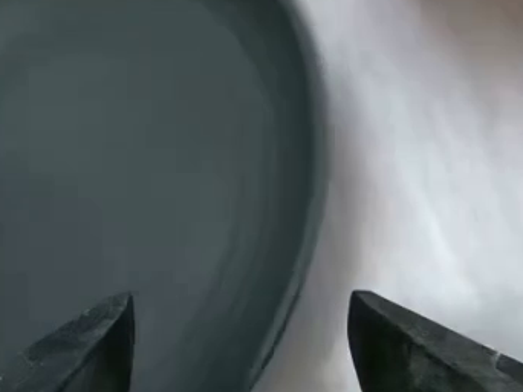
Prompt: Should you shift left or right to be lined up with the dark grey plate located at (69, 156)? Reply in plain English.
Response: Aligning the TCP with the dark grey plate located at (69, 156) requires a shift to the left.

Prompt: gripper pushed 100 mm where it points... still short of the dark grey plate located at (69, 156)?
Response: no

